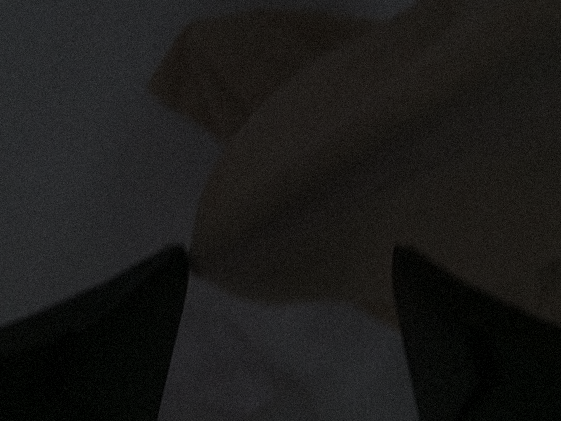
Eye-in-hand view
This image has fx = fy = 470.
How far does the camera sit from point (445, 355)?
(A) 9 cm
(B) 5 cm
A

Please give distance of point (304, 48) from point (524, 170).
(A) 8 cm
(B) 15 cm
B

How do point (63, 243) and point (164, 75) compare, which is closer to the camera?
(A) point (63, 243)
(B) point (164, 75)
B

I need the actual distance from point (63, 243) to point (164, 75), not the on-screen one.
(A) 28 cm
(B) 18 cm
B

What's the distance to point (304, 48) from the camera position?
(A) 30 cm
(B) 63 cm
A

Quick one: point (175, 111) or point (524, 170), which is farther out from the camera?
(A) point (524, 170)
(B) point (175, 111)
B

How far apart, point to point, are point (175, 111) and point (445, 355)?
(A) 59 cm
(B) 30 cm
B

